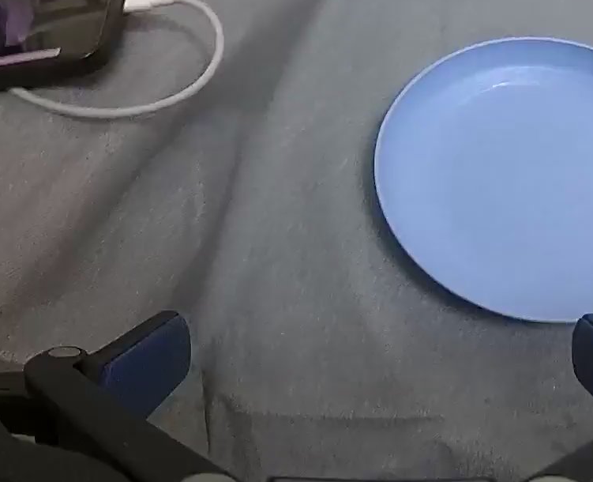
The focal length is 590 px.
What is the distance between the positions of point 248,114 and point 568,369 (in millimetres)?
231

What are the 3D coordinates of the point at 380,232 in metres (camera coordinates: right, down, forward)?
(0.046, -0.004, 0.322)

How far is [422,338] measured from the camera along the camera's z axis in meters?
0.289

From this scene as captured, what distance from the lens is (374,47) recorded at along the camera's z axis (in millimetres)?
401

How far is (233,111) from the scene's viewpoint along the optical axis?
0.326 m

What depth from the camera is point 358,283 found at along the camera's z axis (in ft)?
1.014

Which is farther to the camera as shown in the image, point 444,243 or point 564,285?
point 444,243

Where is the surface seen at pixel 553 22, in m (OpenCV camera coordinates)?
(0.189, -0.161, 0.385)

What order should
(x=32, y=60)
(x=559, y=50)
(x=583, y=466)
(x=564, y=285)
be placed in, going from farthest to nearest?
(x=559, y=50) > (x=564, y=285) > (x=32, y=60) > (x=583, y=466)

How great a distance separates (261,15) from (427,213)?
0.151 m

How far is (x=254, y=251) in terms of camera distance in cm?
33.2

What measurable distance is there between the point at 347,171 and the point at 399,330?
10.6 centimetres

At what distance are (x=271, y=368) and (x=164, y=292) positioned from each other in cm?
7.5

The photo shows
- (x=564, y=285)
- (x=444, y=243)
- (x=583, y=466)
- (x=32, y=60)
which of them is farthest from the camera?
(x=444, y=243)

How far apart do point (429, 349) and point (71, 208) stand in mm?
180

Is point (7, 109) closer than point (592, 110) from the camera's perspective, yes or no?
Yes

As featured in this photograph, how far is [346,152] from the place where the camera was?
35.7 cm

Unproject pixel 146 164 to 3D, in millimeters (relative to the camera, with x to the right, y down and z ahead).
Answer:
(-66, -32, 251)

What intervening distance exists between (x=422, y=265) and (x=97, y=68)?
180 mm

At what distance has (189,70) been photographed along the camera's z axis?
0.254 metres

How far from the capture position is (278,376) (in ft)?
0.955

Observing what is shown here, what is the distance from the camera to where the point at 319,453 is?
27.0cm

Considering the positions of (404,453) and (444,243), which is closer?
(404,453)
